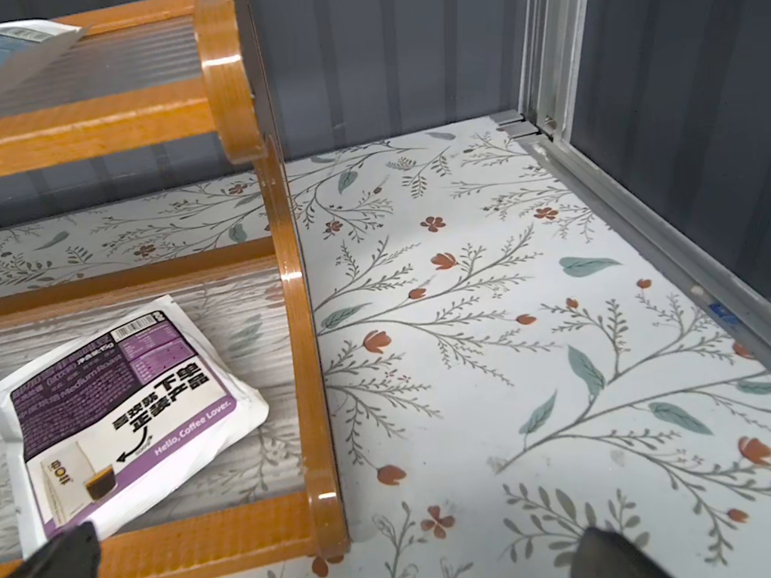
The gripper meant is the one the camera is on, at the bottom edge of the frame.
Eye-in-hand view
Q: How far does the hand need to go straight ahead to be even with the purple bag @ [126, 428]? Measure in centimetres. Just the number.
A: 10.3
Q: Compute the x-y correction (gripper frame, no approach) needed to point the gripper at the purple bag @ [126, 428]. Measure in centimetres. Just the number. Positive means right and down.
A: (-9.4, 6.6)
